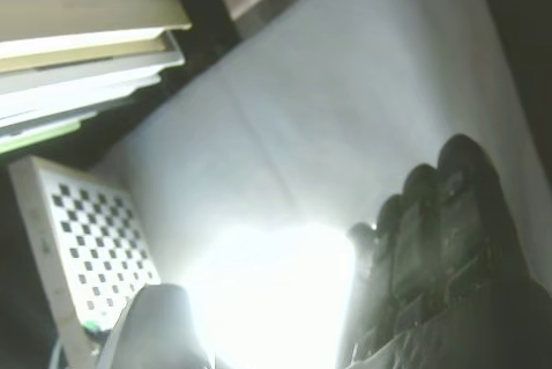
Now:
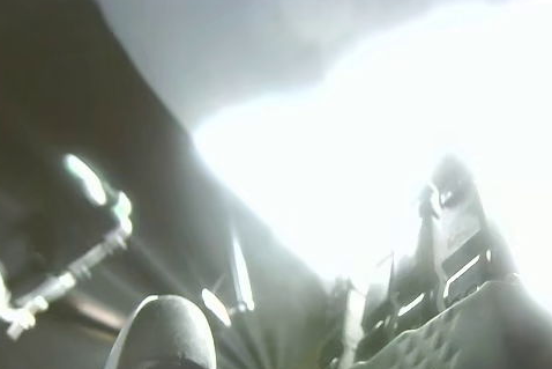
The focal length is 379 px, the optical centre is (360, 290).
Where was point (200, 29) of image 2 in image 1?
[181, 222]
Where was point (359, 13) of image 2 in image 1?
[306, 210]
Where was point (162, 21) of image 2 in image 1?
[149, 216]
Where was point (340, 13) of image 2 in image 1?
[292, 210]
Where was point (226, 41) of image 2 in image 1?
[203, 230]
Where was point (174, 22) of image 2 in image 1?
[160, 217]
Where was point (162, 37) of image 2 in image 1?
[149, 227]
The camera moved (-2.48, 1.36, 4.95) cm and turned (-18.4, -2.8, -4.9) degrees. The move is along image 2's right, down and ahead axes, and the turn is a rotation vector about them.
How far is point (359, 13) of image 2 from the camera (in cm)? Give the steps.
Same point in image 1: (306, 210)
Lens distortion: small
Without the rotation = (306, 210) rotated by (18.4, 2.8, 4.9) degrees = (333, 65)
Shift in y = 65 - 13 = 52 px
Pixels from centre = 65 - 290 = -225 px
Depth = (focal length * move down - pixels from centre * move ahead) / shift = (379 * 1.36 - (-225) * 4.95) / 52 = (515.44 - (-1113.75)) / 52 = 1629.19 / 52 = 31.3 cm
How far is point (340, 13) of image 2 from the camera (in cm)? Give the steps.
Same point in image 1: (292, 210)
Lens distortion: small
Without the rotation = (292, 210) rotated by (18.4, 2.8, 4.9) degrees = (317, 64)
Shift in y = 64 - 13 = 51 px
Pixels from centre = 64 - 290 = -226 px
Depth = (focal length * move down - pixels from centre * move ahead) / shift = (379 * 1.36 - (-226) * 4.95) / 51 = (515.44 - (-1118.7)) / 51 = 1634.14 / 51 = 32.0 cm
